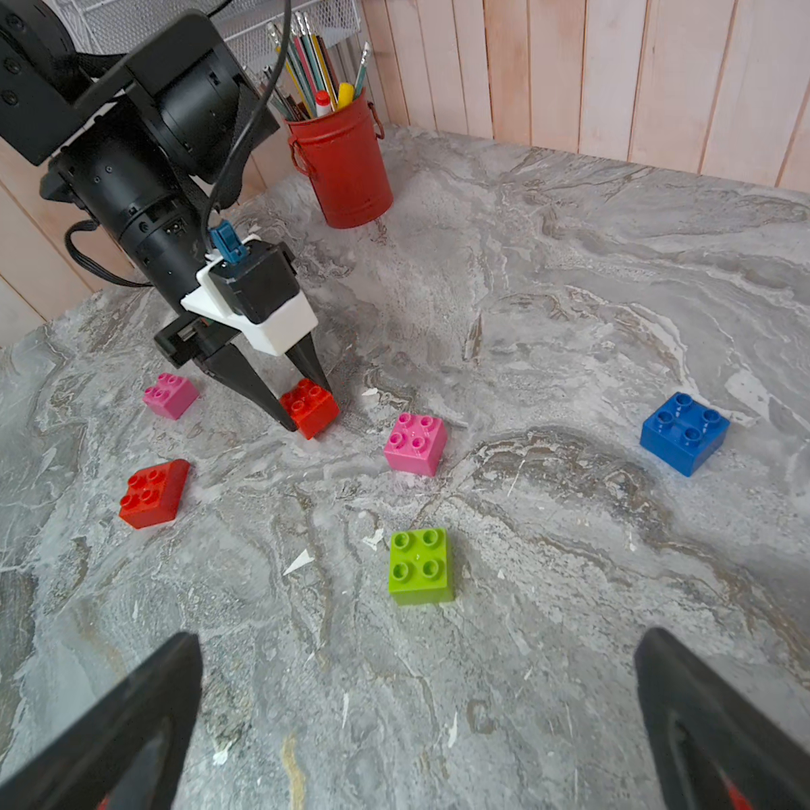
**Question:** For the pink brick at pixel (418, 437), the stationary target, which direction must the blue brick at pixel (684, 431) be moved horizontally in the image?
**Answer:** Left

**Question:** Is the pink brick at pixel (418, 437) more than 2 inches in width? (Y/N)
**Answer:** N

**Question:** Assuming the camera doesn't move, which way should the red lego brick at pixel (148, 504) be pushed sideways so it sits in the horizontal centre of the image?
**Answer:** Right

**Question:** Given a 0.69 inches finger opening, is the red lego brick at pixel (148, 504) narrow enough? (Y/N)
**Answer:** N

